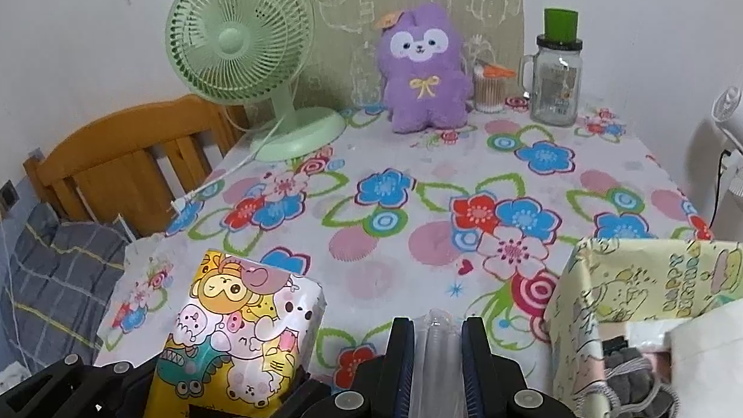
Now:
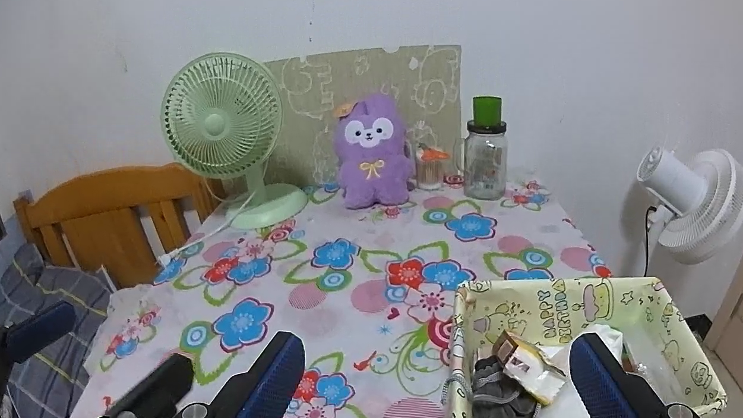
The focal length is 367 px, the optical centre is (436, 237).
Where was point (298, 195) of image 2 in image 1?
[334, 119]
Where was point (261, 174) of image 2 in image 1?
[289, 97]
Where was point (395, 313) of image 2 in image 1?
[467, 267]
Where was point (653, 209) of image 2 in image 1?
[727, 153]
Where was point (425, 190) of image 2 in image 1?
[485, 113]
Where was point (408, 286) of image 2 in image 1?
[480, 230]
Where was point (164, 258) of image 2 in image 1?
[179, 203]
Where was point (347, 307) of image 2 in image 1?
[405, 258]
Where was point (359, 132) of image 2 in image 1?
[408, 44]
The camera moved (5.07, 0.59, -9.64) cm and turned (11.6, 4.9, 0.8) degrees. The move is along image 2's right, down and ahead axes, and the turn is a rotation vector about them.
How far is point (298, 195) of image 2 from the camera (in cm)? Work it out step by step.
Match in image 1: (334, 119)
Lens distortion: too large to triangulate
Depth by eye ≈ 69.9 cm
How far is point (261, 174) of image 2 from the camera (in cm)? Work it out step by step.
Match in image 1: (289, 97)
Lens distortion: too large to triangulate
Depth by eye ≈ 65.5 cm
